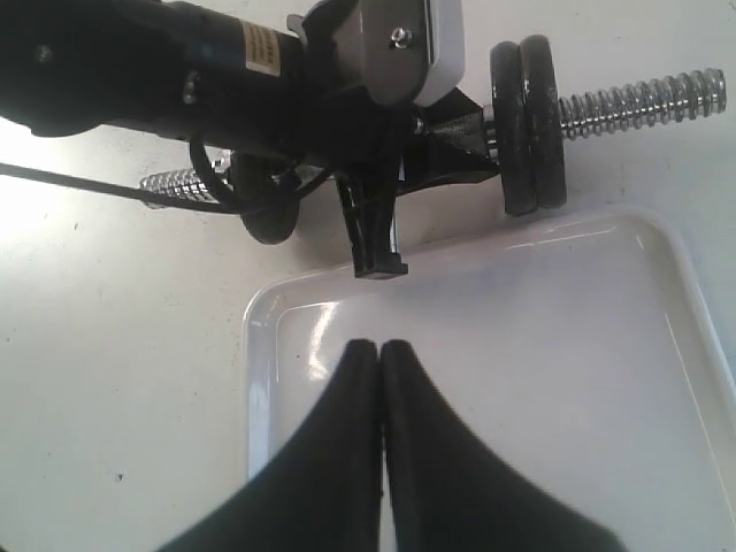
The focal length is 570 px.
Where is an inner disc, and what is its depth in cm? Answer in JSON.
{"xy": [507, 125], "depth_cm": 27.6}
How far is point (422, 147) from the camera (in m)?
0.280
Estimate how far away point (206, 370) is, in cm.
39.7
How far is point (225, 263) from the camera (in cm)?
42.4
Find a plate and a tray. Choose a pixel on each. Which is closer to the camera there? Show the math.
Plate: at (546, 121), depth ≈ 27.0 cm
Tray: at (575, 368), depth ≈ 30.3 cm
Compare the depths: 27.0 < 30.3
Closer to the camera: plate
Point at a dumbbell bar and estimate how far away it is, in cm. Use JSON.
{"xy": [639, 101], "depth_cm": 28.8}
